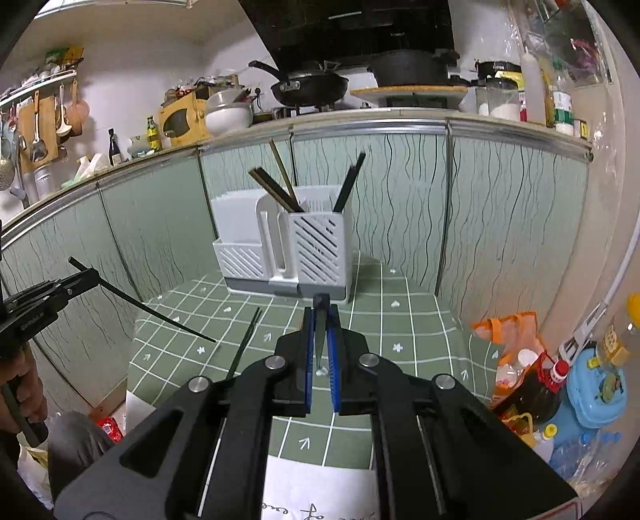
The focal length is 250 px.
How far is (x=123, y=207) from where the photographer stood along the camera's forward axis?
2.033ft

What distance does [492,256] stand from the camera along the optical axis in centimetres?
55.1

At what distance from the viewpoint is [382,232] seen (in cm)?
69.2

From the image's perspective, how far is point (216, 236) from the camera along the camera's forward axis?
104.0cm

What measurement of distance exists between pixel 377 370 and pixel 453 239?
0.623 m

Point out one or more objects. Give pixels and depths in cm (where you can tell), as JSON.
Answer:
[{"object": "white slotted utensil holder", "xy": [279, 247], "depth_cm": 39.4}, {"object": "blue container", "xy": [597, 392]}, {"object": "white paper", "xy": [320, 491]}]

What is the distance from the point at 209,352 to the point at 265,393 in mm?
324

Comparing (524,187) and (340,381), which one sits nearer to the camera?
(340,381)

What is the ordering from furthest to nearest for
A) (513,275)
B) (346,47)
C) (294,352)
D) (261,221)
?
(346,47)
(513,275)
(261,221)
(294,352)

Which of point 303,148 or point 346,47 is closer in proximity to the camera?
point 303,148

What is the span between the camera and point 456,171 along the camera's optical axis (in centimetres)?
50.5

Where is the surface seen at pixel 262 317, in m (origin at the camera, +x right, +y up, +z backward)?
(-0.093, -0.103, -0.398)

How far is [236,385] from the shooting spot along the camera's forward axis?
2.63 inches

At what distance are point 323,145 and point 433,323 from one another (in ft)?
1.773

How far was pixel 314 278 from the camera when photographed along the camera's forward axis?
0.397 m

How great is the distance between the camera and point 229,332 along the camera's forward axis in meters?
0.368

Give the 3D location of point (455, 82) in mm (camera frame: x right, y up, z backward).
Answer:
(449, 566, -559)

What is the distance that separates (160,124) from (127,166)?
74.0 centimetres
